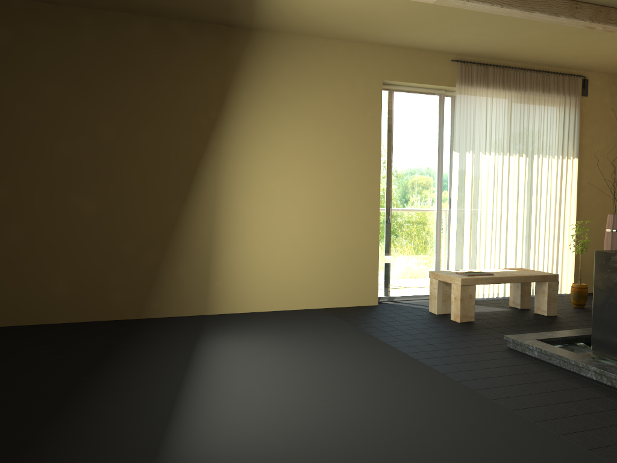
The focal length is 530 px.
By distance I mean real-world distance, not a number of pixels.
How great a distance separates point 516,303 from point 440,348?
1.96m

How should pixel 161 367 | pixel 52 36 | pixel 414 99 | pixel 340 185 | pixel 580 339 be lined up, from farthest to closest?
pixel 414 99 → pixel 340 185 → pixel 52 36 → pixel 580 339 → pixel 161 367

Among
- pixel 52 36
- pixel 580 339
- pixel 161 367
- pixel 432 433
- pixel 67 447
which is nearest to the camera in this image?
pixel 67 447

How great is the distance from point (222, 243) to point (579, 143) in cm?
442

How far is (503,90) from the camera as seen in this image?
593cm

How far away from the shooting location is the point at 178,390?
2976mm

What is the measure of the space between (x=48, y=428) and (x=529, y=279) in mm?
4168

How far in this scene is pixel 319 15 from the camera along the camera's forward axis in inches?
181

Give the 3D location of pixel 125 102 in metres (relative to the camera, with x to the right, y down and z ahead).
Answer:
(-1.59, -1.04, 4.63)

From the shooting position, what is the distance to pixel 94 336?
4.11m

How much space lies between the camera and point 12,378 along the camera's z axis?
3.12 m

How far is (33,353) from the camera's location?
3.64 m

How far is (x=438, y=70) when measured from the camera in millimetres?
5668

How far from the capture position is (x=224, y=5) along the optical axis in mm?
4393

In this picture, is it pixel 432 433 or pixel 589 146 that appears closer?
pixel 432 433

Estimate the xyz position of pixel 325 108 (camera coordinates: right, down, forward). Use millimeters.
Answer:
(169, -1126, 5257)

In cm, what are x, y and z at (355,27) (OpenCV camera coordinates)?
(43, -179, 489)

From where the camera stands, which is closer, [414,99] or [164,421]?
[164,421]

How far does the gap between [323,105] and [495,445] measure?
12.0ft

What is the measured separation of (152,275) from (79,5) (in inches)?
92.8

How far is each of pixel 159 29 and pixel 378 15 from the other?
1.91 meters

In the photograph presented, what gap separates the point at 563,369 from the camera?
3448 millimetres

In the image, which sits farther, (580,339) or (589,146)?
(589,146)
